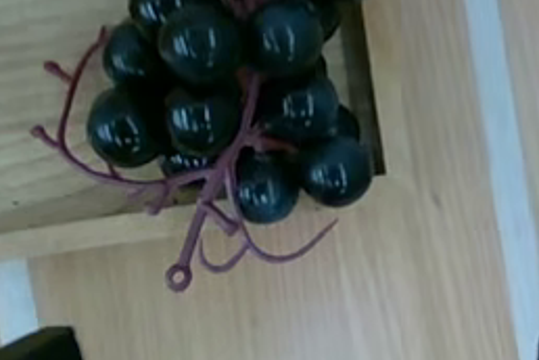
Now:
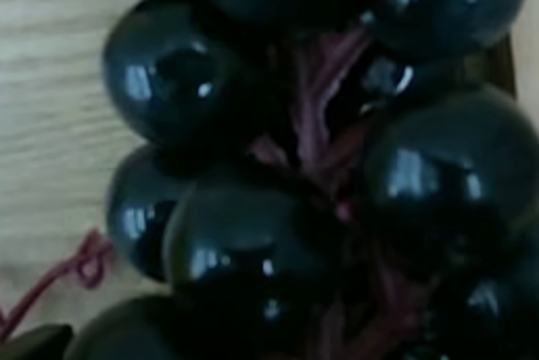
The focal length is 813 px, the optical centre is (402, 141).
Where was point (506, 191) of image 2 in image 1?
out of view
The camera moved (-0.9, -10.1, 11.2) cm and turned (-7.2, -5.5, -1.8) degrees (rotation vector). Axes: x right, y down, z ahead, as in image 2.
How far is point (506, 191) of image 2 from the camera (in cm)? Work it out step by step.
Same point in image 1: out of view, so can't triangulate
Depth ≈ 9.1 cm
